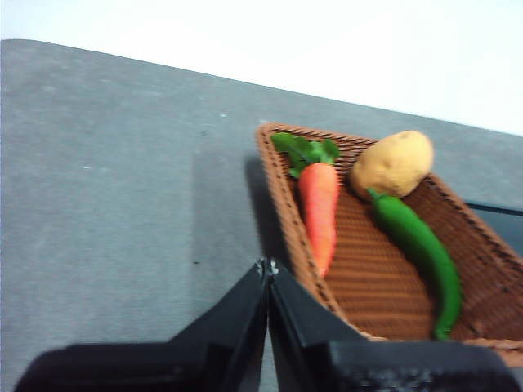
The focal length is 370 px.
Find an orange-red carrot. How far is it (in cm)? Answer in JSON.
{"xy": [319, 208], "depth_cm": 32.4}
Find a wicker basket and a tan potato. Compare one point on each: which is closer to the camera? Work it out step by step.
Wicker basket: pixel (282, 212), depth ≈ 27.1 cm
Tan potato: pixel (392, 163), depth ≈ 37.6 cm
Compare the depths: 27.1 < 37.6
Answer: wicker basket
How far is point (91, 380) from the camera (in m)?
0.05
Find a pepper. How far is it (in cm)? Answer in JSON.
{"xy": [421, 249], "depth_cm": 32.8}
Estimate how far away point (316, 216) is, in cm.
31.6
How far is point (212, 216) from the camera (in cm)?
34.5
